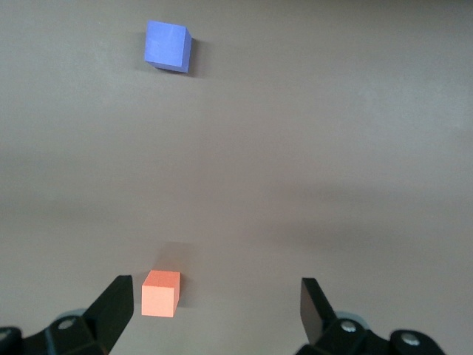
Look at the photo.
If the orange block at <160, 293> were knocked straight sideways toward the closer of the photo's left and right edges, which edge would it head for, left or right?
Left.
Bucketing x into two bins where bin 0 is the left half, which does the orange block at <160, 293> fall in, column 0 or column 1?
Column 0.
